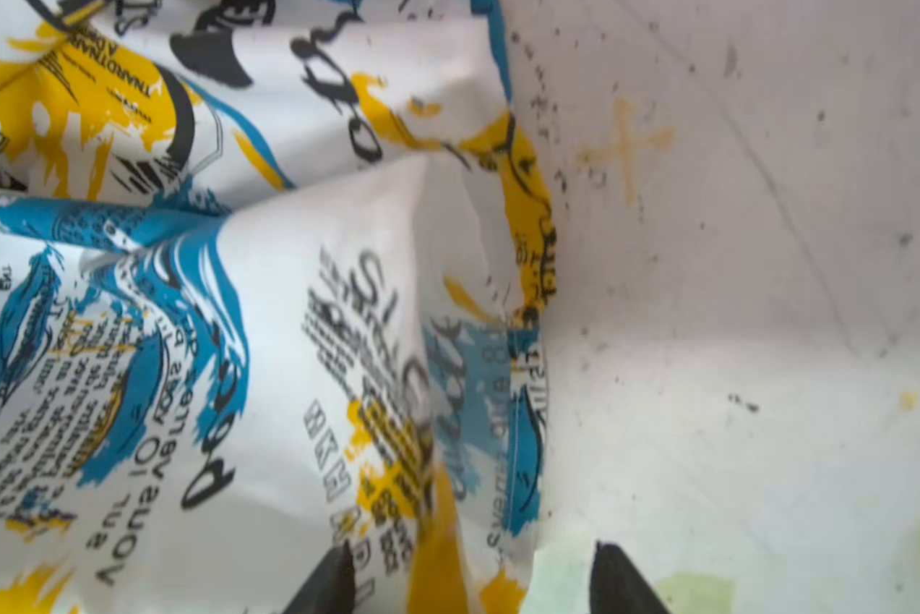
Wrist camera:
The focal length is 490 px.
Going by the picture from the wrist, should the gripper shift up or shift down to point at the small yellow cross? up
If I wanted my jaws lined up with the small yellow cross, how far would I slide sideways in centimeters? 4.3 to the right
How much distance separates the camera from the small yellow cross in centimeters? 13.4
